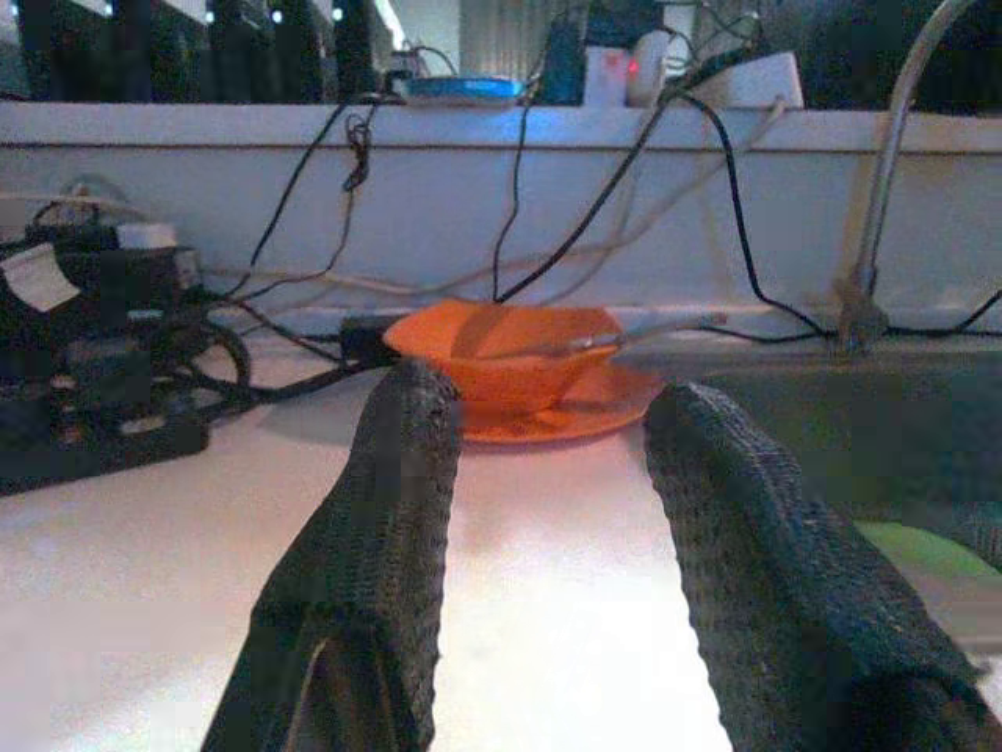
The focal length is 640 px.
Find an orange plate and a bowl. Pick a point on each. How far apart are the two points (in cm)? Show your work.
Orange plate: pixel (611, 398), depth: about 52.2 cm
Bowl: pixel (457, 332), depth: about 56.3 cm
Difference in the image plane: about 14.1 cm
Depth difference = 56.3 - 52.2 = 4.1 cm
Total distance = sqrt(difference in the image plane^2 + depth difference^2) = sqrt(14.1^2 + 4.1^2) = 14.7 cm
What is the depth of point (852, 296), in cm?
61.4
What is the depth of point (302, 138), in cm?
60.7
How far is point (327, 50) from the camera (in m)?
0.65
